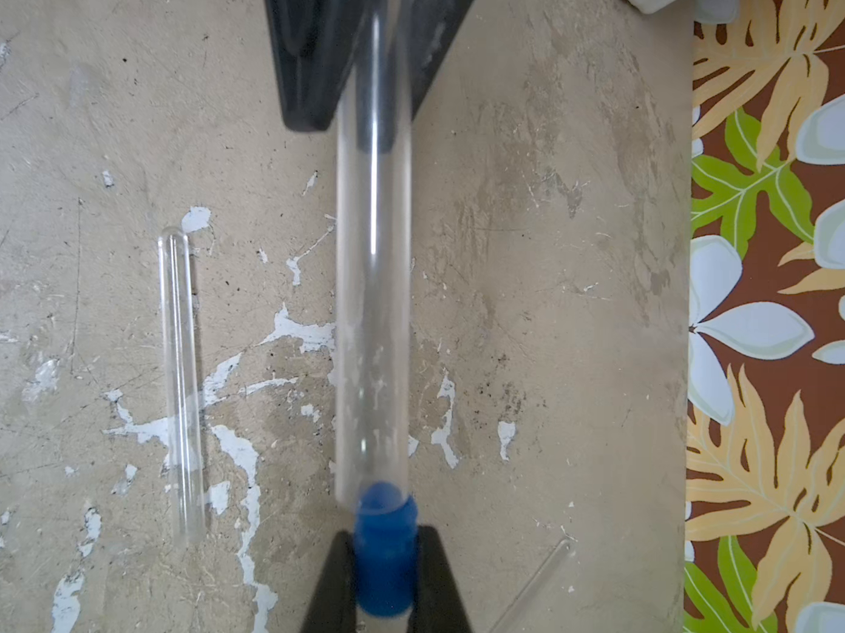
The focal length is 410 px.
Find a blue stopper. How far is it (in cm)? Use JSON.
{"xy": [385, 522], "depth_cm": 8.3}
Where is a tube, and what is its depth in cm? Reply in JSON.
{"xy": [170, 244], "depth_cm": 21.3}
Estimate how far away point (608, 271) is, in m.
0.422
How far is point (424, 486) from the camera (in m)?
0.293
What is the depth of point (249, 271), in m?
0.235
